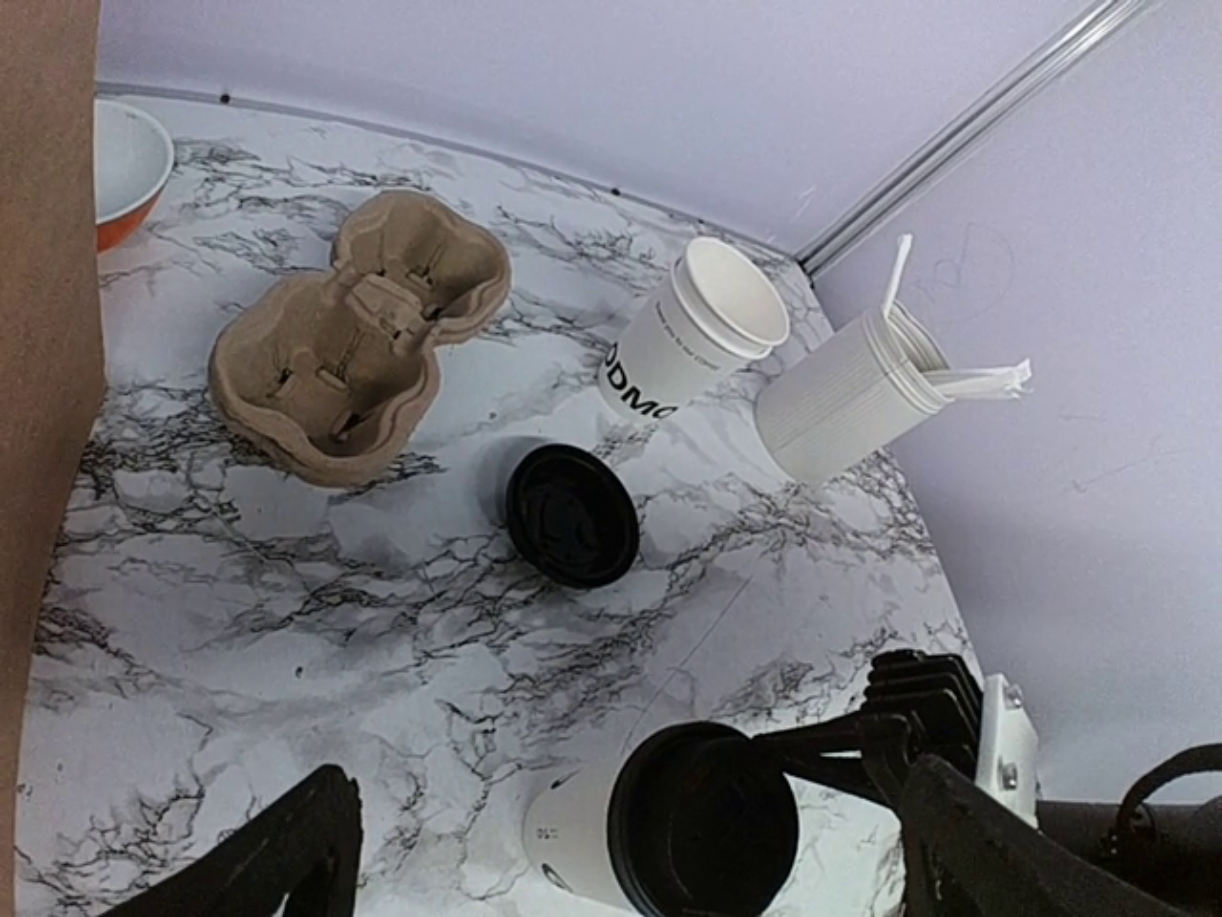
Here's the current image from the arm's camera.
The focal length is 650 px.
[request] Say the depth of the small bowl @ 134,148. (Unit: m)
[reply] 0.273 m
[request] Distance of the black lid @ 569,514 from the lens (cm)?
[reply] 39.8 cm
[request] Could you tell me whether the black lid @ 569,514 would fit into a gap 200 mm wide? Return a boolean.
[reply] True
